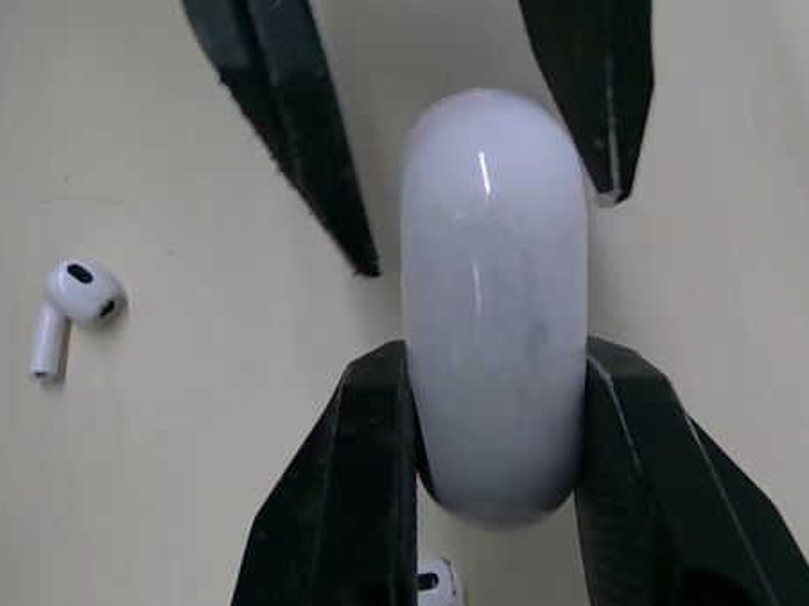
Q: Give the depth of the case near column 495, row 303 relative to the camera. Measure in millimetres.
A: 74 millimetres or so.
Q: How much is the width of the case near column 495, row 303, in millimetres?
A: Around 21 millimetres across.
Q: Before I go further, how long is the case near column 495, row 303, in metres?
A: I'd put the case near column 495, row 303 at 0.051 metres.
